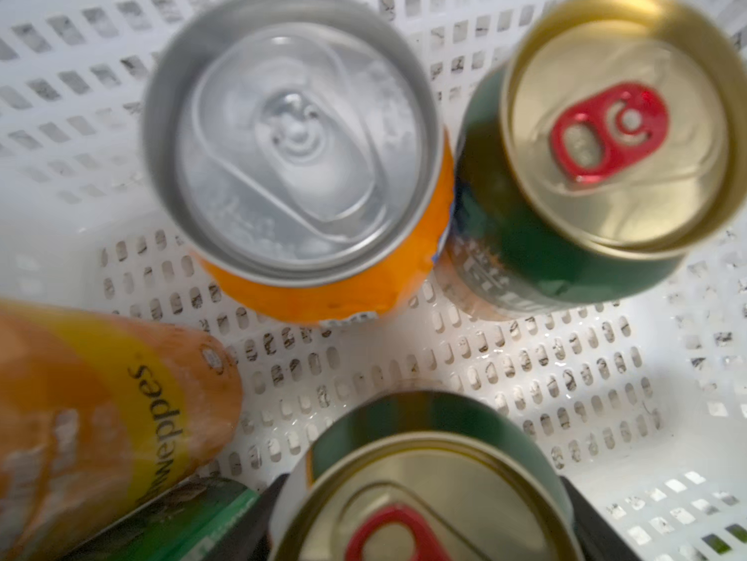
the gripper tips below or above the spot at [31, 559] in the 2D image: above
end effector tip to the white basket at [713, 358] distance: 6 inches
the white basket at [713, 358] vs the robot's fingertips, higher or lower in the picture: higher
